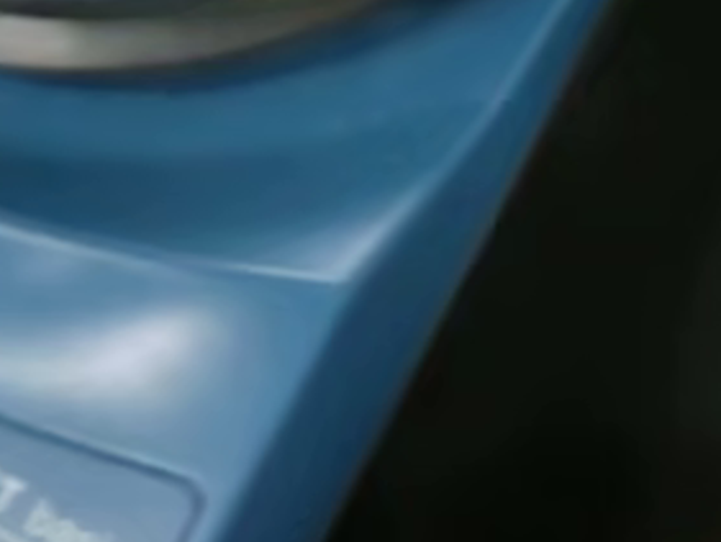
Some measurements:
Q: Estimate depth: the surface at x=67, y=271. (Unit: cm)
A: Roughly 20.5 cm from the viewpoint.
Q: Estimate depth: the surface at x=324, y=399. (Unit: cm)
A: Roughly 19.7 cm from the viewpoint.
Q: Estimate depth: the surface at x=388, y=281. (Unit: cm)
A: Roughly 20.0 cm from the viewpoint.
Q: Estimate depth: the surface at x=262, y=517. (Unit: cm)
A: Roughly 19.6 cm from the viewpoint.
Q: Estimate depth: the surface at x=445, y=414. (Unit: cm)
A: Roughly 24.6 cm from the viewpoint.
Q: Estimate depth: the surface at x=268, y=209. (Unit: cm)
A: Roughly 20.4 cm from the viewpoint.
